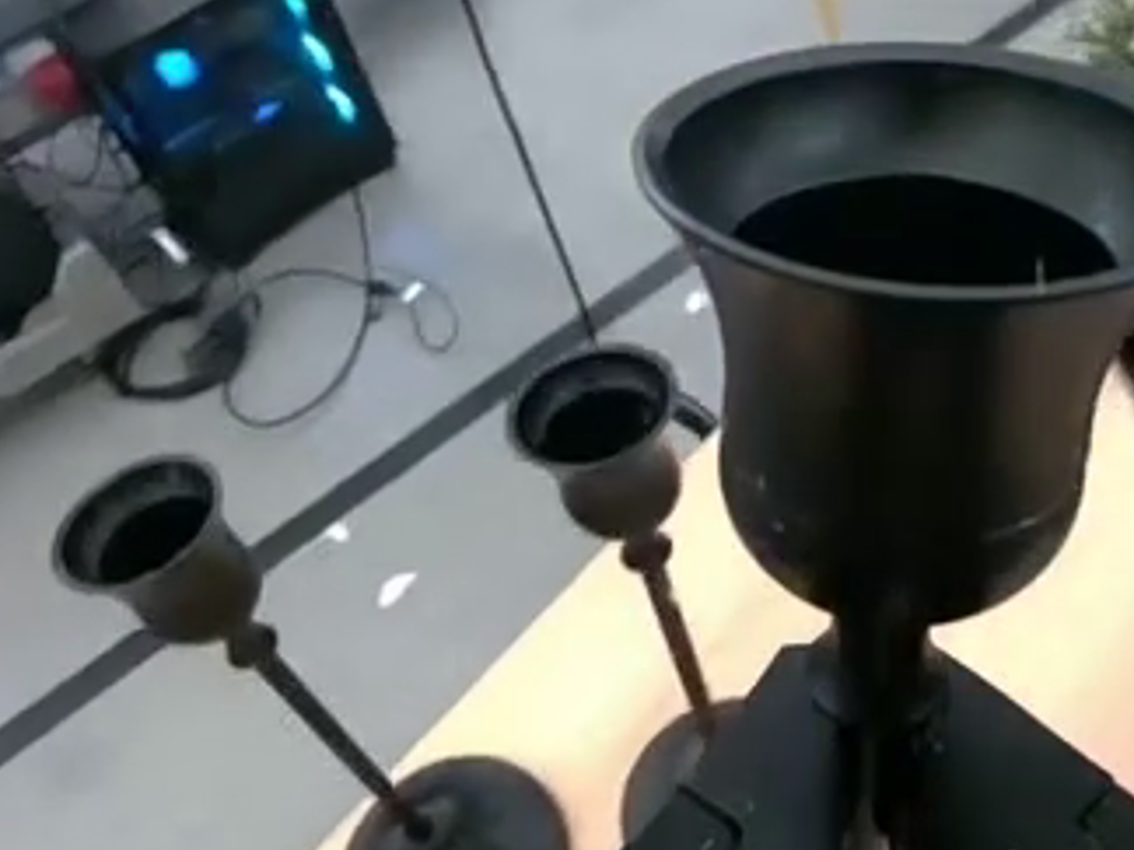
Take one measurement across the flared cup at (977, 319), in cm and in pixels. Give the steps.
Real size ≈ 4.2 cm
Endpoints: (901, 44), (1045, 563)
Apparent size = √((1045 − 901)² + (563 − 44)²) = 539 px
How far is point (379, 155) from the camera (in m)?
2.50
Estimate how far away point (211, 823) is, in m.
1.53
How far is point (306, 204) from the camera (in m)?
2.43
